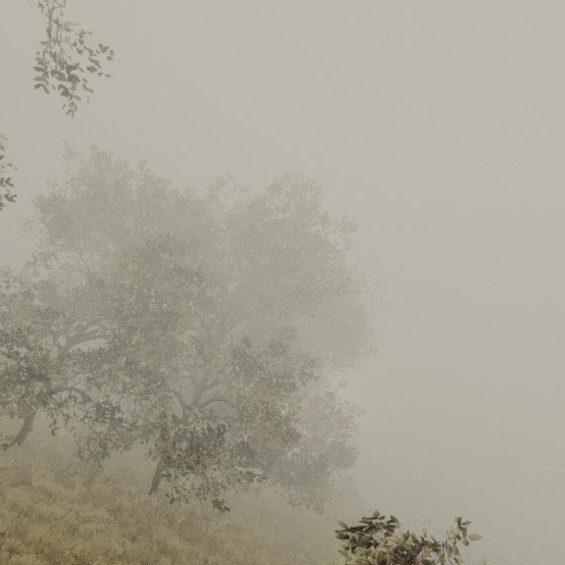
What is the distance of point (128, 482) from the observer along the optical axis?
13.4 m

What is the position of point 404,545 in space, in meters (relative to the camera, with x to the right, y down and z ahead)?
(1.86, 4.03, 4.68)

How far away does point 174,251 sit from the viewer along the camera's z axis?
13.2m

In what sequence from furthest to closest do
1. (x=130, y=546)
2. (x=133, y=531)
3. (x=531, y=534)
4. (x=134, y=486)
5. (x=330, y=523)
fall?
(x=531, y=534) → (x=330, y=523) → (x=134, y=486) → (x=133, y=531) → (x=130, y=546)

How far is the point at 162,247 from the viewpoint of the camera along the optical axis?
12079 mm

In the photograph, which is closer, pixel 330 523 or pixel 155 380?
pixel 155 380

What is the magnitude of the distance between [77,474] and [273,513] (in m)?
11.9

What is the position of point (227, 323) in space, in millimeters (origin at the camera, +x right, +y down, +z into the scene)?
(-2600, 1933, 14588)

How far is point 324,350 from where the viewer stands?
24590 mm

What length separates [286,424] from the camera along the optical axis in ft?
41.4

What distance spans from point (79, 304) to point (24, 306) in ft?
8.05

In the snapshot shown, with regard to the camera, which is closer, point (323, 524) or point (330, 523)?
point (323, 524)

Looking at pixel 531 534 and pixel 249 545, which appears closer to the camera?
pixel 249 545

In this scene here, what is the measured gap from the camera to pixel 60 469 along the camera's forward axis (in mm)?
12613

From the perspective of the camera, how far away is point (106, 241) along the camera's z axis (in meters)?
17.2

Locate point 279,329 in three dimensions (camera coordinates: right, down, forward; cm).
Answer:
(-21, 283, 1875)

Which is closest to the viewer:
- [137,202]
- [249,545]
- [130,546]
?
[130,546]

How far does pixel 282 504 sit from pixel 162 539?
17.2m

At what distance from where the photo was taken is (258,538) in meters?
12.1

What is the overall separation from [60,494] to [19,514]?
157 cm

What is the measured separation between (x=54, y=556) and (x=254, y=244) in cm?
1282

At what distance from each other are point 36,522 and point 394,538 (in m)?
9.25

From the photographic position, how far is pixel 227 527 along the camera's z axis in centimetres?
1351
